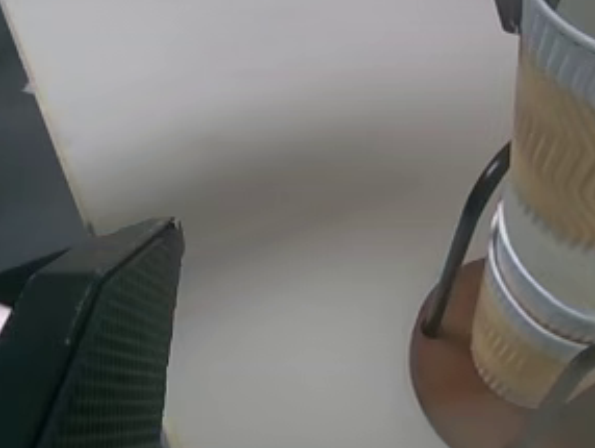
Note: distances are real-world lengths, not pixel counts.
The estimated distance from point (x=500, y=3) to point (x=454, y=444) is 21cm.
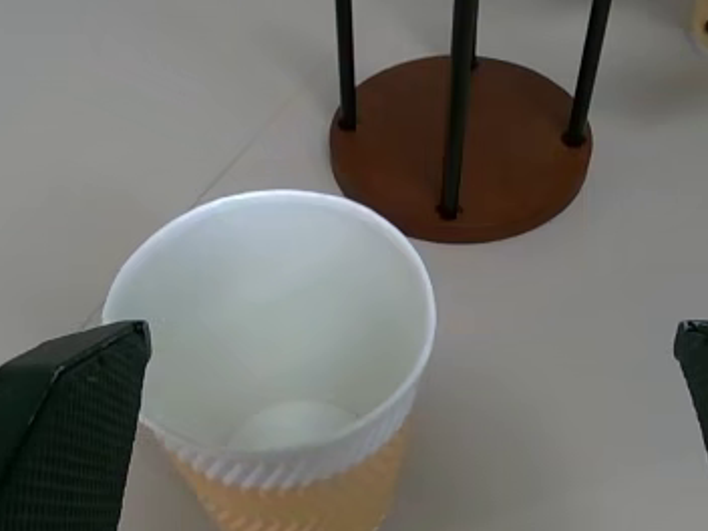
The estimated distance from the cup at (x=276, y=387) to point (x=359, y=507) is 6cm.
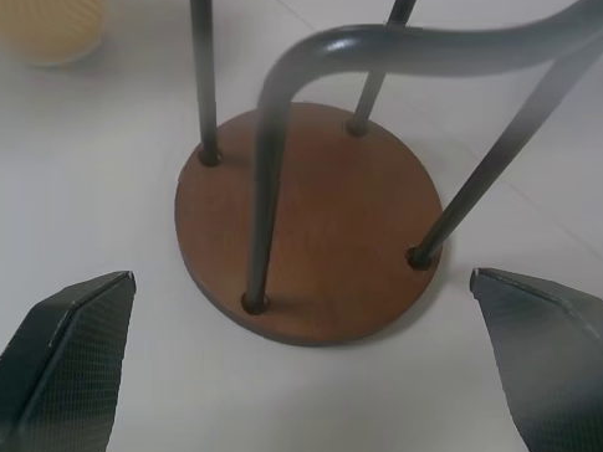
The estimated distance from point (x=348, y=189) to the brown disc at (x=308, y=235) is 3cm.
